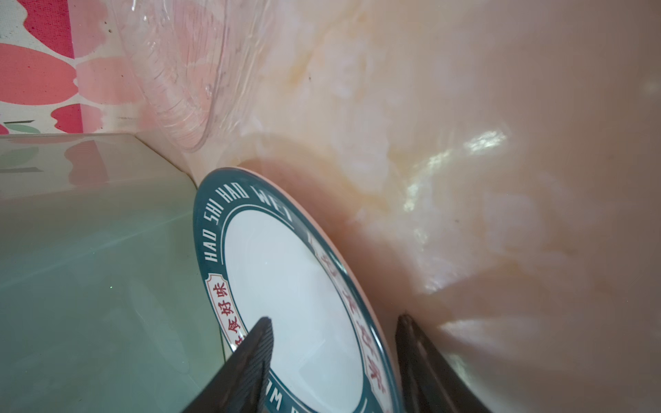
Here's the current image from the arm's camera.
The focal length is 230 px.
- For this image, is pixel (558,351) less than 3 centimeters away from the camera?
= No.
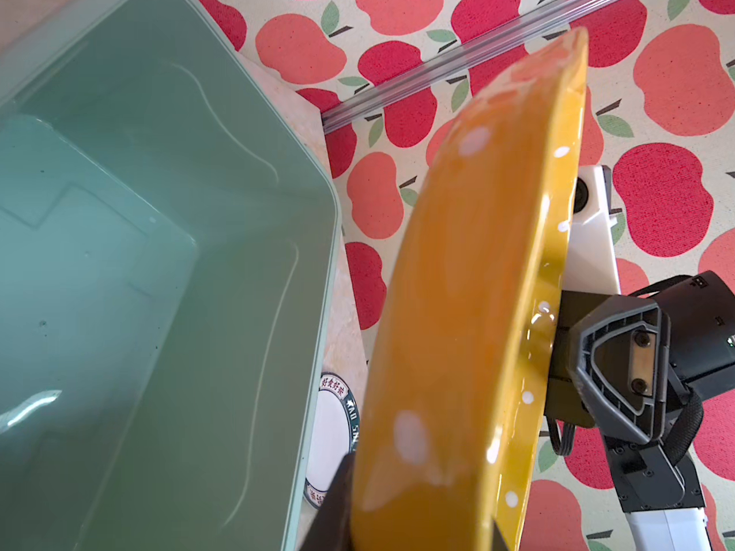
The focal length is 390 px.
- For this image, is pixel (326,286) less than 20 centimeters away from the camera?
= No.
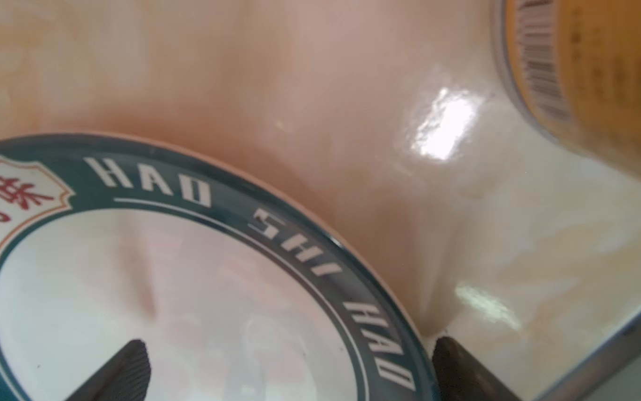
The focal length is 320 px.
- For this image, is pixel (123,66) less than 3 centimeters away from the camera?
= No.
